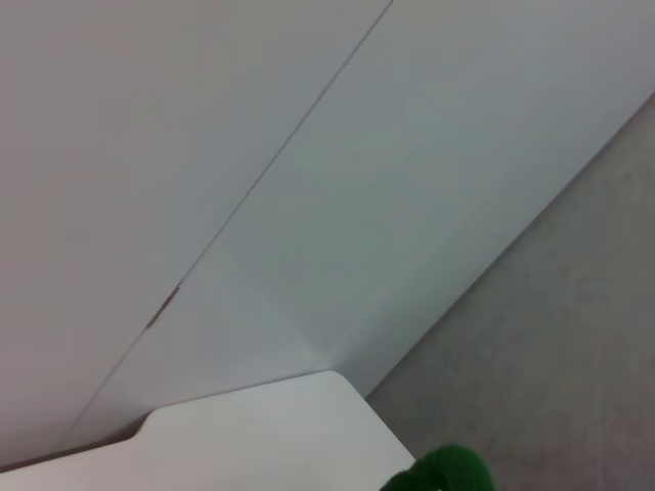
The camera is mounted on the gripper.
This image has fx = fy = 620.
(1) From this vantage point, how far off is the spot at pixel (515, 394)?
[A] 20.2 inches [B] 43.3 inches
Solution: [B] 43.3 inches
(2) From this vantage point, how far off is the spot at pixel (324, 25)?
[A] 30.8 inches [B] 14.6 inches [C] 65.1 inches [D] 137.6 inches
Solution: [B] 14.6 inches
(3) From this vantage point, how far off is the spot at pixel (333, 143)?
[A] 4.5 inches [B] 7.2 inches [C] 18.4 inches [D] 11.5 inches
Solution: [C] 18.4 inches
